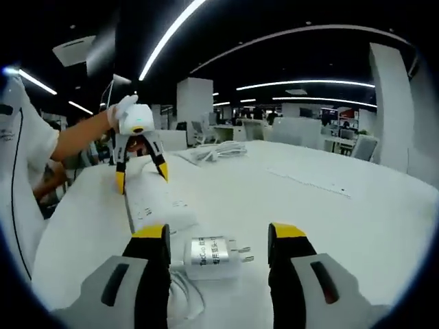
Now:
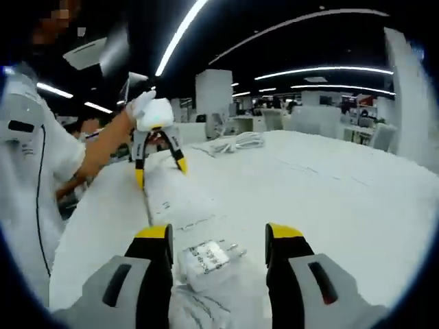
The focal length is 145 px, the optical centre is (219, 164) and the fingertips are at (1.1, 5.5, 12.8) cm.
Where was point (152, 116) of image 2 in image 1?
[134, 118]
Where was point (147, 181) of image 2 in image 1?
[128, 186]
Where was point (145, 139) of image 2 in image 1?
[126, 143]
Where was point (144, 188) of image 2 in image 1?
[125, 192]
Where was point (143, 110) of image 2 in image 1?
[125, 111]
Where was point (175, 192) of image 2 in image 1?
[157, 198]
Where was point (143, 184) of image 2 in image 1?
[123, 188]
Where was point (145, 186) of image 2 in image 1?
[126, 191]
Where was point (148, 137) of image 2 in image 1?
[129, 142]
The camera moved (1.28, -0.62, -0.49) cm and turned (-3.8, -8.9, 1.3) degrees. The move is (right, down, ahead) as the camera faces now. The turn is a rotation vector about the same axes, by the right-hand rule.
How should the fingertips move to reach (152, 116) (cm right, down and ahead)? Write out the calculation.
Same point in image 1: (134, 118)
Lens distortion: too large to triangulate
Depth ≈ 24.0 cm
Right of the camera ≈ -12.5 cm
Down from the camera ≈ -8.8 cm
Offset = (right, down, depth) - fingertips = (-12.5, -8.8, 24.0) - (1.1, 5.5, 12.8) = (-13.6, -14.3, 11.2) cm
Between the fingers? no
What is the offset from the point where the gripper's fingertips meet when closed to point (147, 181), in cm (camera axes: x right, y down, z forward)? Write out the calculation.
Same point in image 1: (128, 186)
Lens distortion: too large to triangulate
Depth ≈ 28.8 cm
Right of the camera ≈ -15.7 cm
Down from the camera ≈ 3.9 cm
Offset = (right, down, depth) - fingertips = (-15.7, 3.9, 28.8) - (1.1, 5.5, 12.8) = (-16.8, -1.6, 16.0) cm
Between the fingers? no
